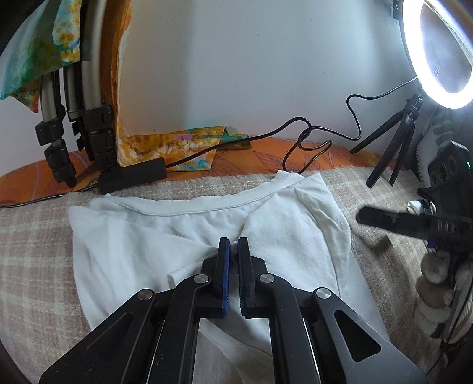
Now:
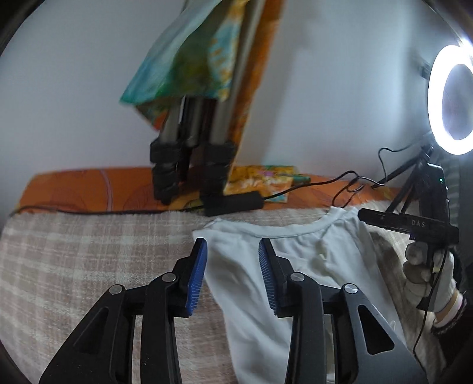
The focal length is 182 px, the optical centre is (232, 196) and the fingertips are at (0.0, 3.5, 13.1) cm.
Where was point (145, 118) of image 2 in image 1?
[26, 105]
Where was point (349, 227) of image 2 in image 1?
[304, 197]
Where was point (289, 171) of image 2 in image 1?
[217, 132]
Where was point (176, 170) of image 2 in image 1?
[67, 148]
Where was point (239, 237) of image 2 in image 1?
[125, 215]
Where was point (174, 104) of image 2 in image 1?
[43, 85]
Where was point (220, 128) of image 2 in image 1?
[89, 91]
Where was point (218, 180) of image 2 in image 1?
[106, 151]
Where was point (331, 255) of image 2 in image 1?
[266, 237]
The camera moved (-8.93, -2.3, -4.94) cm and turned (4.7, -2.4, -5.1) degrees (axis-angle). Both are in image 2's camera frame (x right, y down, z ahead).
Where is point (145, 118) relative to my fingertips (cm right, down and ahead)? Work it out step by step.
Match in image 1: (26, 105)
Lens distortion: too large to triangulate
Depth by eye ≈ 11.4 cm
Right of the camera ≈ -6.4 cm
Down from the camera ≈ -5.7 cm
From the fingertips = (right, down, depth) - fingertips = (-6.4, -5.7, 11.4) - (0.0, 3.5, 13.1) = (-6.4, -9.2, -1.7) cm
If I closed now, would that point be between the fingertips? no
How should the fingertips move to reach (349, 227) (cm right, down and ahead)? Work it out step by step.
Match in image 1: (304, 197)
Lens distortion: too large to triangulate
Depth by eye ≈ 22.2 cm
Right of the camera ≈ 16.9 cm
Down from the camera ≈ 4.5 cm
From the fingertips = (right, down, depth) - fingertips = (16.9, 4.5, 22.2) - (0.0, 3.5, 13.1) = (16.9, 1.0, 9.1) cm
If I closed now, would that point be between the fingertips? no
